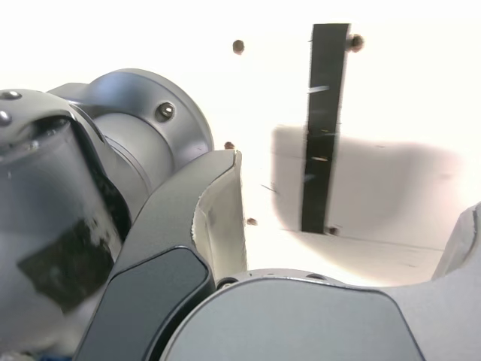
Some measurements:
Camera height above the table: 179 mm
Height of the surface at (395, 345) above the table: 150 mm
